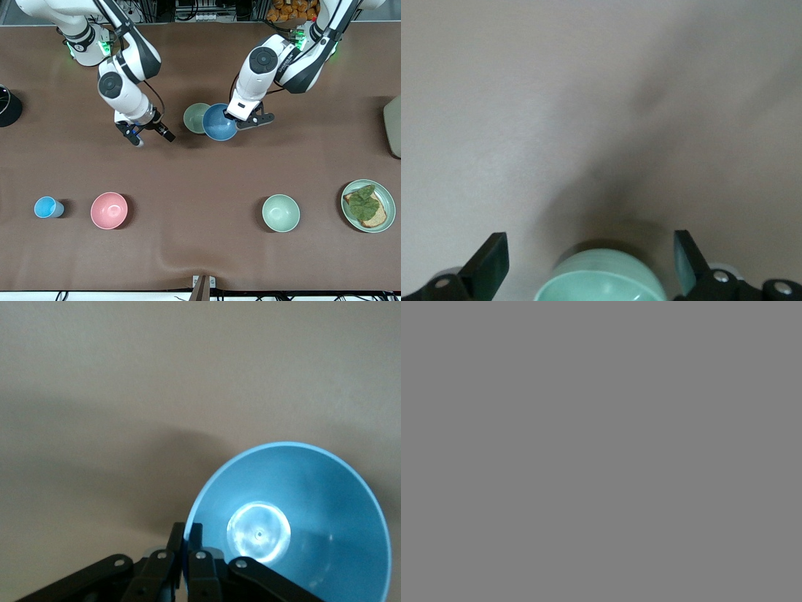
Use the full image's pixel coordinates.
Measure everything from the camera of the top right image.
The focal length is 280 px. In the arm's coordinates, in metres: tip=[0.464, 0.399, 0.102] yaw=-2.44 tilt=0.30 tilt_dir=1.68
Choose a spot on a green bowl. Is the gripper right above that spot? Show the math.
Green bowl: pixel (598, 283)
Spot straight below the gripper: (617, 155)
Offset right in the picture: about -0.019 m
Offset up in the picture: about -0.141 m
Picture right, in the arm's axes = (cos(yaw), sin(yaw)) = (cos(-2.44), sin(-2.44)) = (-0.764, -0.645)
Picture up, in the arm's axes = (-sin(yaw), cos(yaw)) = (0.645, -0.764)
Move = offset right * picture right + offset up * picture up = -0.019 * (-0.764, -0.645) + (-0.141) * (0.645, -0.764) = (-0.076, 0.120) m
New position = tip + move = (0.464, 0.399) + (-0.076, 0.120) = (0.388, 0.519) m
Length of the move = sqrt((-0.076)^2 + 0.120^2) = 0.142 m
Lined up (within 0.02 m)? 0.142 >= 0.02, so no
